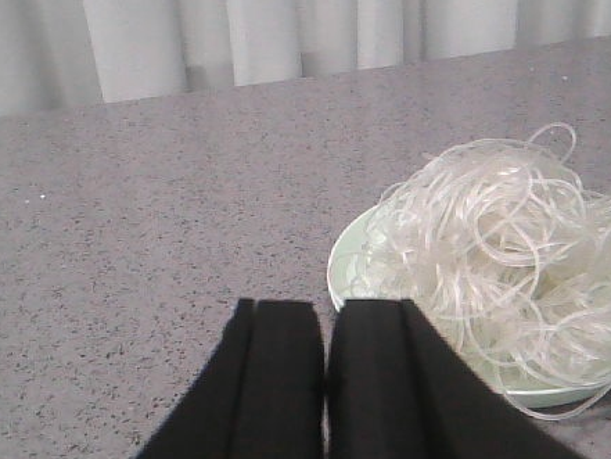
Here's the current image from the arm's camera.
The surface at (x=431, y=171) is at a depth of 357 mm.
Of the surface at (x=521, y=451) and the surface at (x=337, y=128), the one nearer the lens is the surface at (x=521, y=451).
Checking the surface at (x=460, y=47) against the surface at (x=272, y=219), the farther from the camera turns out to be the surface at (x=460, y=47).
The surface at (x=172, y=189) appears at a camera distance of 523 mm.
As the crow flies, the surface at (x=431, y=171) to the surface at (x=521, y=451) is 293 mm.
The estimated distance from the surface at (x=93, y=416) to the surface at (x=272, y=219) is 182 mm.
